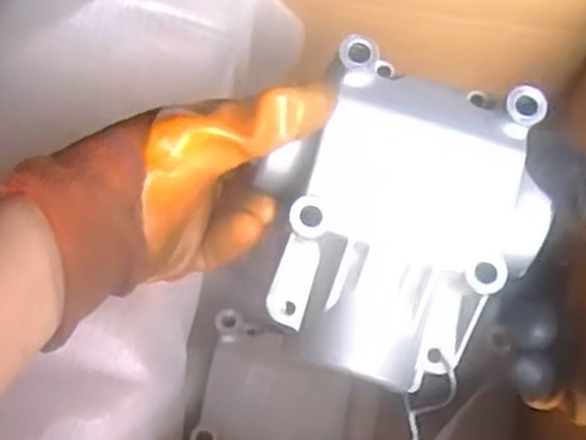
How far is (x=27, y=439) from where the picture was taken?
36.7 cm

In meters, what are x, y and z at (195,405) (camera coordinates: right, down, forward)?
(-0.063, 0.119, 0.533)

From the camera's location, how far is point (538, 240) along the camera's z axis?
390 mm

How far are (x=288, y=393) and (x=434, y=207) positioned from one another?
21.2 cm

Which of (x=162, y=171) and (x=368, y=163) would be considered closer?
(x=162, y=171)

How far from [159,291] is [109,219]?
13.4cm

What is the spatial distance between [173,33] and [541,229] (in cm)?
25.7

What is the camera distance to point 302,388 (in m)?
0.542

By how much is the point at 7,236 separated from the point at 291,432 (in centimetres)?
27.7

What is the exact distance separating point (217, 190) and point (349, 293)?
8.8 cm

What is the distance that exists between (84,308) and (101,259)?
0.073 ft

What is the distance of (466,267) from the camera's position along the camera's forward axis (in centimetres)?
37.2

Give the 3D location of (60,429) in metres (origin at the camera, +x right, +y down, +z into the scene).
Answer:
(-0.107, 0.097, 0.375)

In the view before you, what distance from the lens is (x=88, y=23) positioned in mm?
480

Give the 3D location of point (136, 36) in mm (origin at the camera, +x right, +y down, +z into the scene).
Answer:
(-96, -114, 500)

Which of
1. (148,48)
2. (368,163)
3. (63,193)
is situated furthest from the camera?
(148,48)

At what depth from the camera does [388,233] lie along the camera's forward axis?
37.3 centimetres

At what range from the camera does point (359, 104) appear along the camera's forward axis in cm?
38.0

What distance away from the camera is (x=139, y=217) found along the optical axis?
0.333m

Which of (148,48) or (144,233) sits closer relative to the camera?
(144,233)

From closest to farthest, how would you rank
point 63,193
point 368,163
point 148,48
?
point 63,193, point 368,163, point 148,48

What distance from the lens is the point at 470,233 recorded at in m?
0.376
